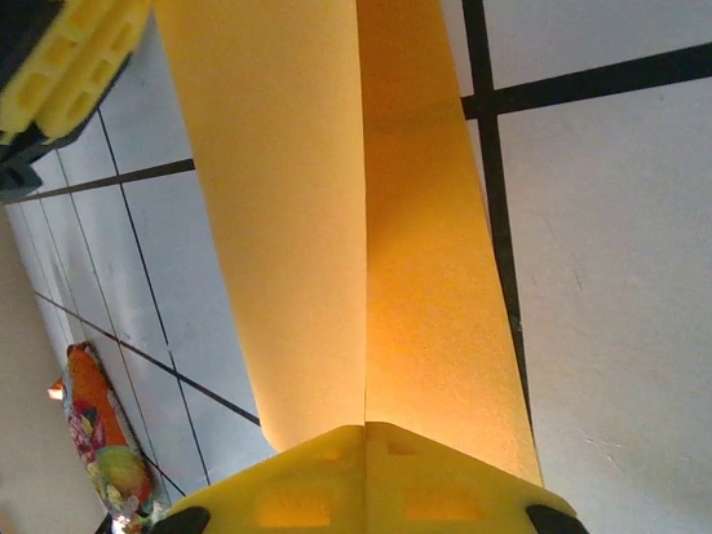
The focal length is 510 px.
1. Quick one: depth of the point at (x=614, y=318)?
about 8.0 cm
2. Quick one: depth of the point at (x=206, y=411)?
about 24.4 cm
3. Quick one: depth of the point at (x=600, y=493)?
about 9.2 cm
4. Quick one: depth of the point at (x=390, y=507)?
about 6.3 cm
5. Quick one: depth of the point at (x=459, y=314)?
about 10.4 cm
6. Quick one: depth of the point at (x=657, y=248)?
about 7.2 cm
